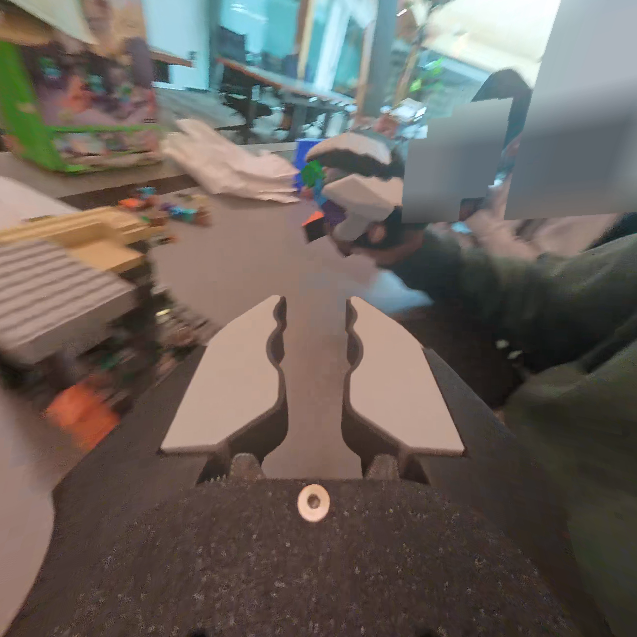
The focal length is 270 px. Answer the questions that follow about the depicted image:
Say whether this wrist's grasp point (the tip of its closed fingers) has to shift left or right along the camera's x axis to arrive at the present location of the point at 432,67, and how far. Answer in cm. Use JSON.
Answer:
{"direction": "right", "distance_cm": 183.4}

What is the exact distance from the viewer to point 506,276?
345mm

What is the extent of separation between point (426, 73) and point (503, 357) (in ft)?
19.201

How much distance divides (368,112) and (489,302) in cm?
87.6

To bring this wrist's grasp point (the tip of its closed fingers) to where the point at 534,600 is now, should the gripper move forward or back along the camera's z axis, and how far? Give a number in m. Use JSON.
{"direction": "back", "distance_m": 0.105}

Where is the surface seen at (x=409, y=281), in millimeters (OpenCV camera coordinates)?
(117, -48, 345)

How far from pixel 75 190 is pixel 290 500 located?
497mm

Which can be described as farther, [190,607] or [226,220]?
[226,220]

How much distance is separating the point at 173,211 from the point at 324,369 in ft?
1.020

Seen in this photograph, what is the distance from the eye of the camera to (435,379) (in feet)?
0.267

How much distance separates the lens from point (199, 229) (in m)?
0.383

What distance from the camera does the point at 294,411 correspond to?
0.224 m

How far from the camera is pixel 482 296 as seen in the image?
0.351 metres

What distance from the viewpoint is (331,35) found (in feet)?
15.399

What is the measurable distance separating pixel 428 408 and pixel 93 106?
0.566 metres

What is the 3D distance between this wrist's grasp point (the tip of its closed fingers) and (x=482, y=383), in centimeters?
24.7

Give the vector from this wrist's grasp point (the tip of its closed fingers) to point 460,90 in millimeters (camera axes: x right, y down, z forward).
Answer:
(2309, -3710, 4214)

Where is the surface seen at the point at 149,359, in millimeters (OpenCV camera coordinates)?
(-135, 33, 213)

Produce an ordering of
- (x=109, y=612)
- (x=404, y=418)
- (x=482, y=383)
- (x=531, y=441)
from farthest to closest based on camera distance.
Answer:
(x=482, y=383) → (x=531, y=441) → (x=404, y=418) → (x=109, y=612)

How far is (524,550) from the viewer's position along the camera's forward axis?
0.155 ft

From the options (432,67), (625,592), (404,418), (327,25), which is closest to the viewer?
(404,418)

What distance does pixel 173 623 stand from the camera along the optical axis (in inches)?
1.43

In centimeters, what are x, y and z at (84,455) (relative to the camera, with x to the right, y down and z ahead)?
(-14.2, 8.3, 16.2)

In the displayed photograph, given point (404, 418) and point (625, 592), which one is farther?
point (625, 592)

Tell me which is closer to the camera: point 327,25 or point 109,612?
point 109,612

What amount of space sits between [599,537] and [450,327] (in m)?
0.224

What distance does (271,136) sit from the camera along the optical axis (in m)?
3.835
